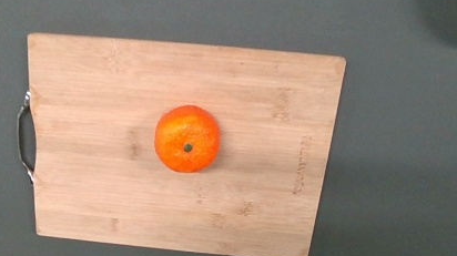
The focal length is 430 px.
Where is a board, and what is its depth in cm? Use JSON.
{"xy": [95, 174], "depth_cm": 49.5}
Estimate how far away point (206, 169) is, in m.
0.48
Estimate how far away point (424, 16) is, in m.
0.43
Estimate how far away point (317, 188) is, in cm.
48.0
